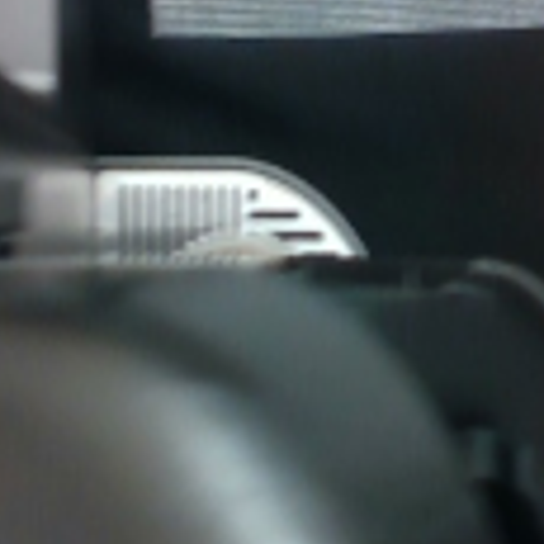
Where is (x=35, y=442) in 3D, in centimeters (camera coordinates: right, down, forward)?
(-2.8, 1.4, 14.0)

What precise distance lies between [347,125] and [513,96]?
72 mm

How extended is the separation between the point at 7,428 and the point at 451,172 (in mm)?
377

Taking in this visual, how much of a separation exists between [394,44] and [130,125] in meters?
0.115

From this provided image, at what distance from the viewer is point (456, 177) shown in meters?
0.500

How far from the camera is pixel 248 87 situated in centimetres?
49.4

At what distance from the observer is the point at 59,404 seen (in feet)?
0.462

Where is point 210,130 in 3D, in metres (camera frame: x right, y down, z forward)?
(-0.026, -0.040, 0.493)

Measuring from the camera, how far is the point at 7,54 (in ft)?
1.171

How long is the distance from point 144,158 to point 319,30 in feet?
0.276

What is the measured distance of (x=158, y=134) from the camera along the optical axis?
1.612 feet

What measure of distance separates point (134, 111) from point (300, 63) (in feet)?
0.233

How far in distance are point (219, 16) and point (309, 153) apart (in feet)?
0.176

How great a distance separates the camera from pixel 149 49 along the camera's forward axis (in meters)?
0.492

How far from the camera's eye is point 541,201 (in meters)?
0.502

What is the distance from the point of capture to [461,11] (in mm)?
500

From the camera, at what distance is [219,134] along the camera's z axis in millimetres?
494

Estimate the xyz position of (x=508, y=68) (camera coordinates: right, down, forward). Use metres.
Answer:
(0.102, -0.058, 0.501)
